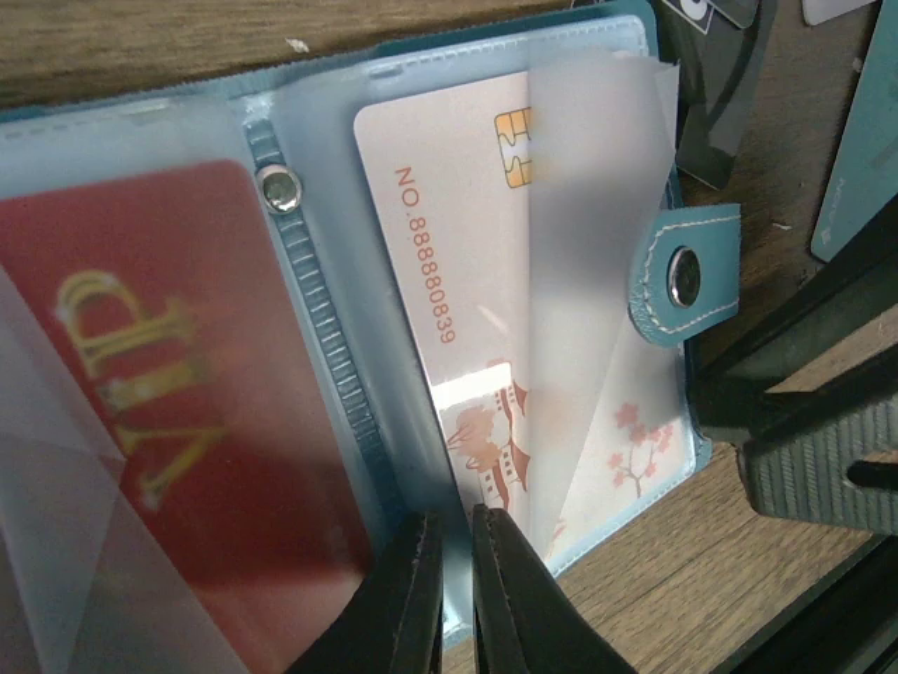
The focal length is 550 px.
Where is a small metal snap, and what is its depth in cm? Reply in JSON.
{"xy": [684, 273], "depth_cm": 10.2}
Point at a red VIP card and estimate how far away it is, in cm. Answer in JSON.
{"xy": [148, 274], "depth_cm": 7.2}
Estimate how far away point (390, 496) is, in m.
0.10
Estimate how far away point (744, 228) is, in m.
0.13
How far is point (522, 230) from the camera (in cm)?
9.2
